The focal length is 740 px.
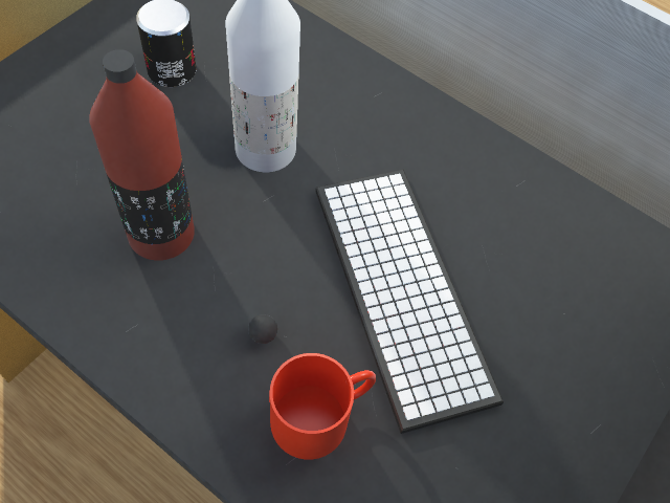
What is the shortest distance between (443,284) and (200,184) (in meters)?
0.362

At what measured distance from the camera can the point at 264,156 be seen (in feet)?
3.345

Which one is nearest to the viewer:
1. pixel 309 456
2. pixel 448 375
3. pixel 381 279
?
pixel 309 456

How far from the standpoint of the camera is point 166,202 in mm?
868

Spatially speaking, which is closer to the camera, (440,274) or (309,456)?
(309,456)

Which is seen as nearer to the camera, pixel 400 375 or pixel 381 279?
pixel 400 375

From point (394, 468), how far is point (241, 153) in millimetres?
474

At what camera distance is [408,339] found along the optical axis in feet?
3.005

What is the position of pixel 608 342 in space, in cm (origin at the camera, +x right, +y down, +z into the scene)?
(35.1, 11.6, 94.8)

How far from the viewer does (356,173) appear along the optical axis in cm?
106.0

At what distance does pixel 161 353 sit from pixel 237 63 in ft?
1.186

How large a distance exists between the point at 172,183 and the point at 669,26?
680 mm

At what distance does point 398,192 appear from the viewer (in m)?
1.027

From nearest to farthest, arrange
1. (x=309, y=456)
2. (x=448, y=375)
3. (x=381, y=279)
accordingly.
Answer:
(x=309, y=456) → (x=448, y=375) → (x=381, y=279)

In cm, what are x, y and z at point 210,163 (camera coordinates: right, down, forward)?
(-17.6, -12.4, 105.1)

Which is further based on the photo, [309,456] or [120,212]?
[120,212]

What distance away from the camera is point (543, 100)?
1203mm

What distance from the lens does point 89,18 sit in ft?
3.884

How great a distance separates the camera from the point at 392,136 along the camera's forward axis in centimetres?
109.9

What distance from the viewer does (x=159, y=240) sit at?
0.925 meters

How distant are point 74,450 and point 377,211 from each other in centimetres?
112.1

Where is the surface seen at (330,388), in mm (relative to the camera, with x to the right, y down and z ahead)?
(-6, 161, 871)

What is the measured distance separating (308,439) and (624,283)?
1.622 feet
